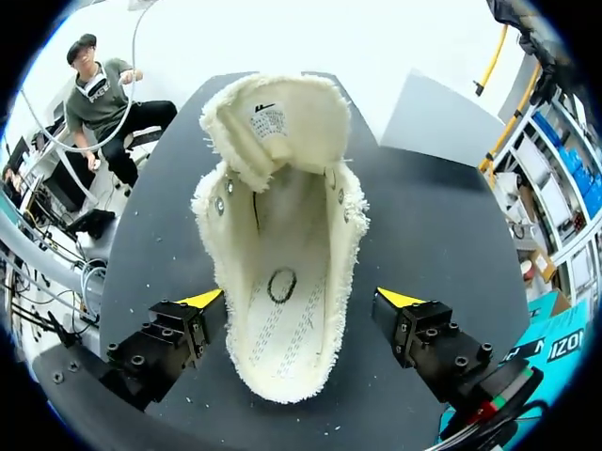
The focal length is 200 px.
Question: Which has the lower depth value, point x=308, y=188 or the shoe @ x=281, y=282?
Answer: The shoe @ x=281, y=282.

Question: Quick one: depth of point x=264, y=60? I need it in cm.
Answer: About 97.8 centimetres.

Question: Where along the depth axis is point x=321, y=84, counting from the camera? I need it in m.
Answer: About 0.084 metres.

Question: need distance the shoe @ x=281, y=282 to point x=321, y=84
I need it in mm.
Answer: About 147 millimetres.

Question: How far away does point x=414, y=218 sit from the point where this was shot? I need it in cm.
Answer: About 22.3 centimetres.

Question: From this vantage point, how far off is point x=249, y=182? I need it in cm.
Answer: About 12.7 centimetres.

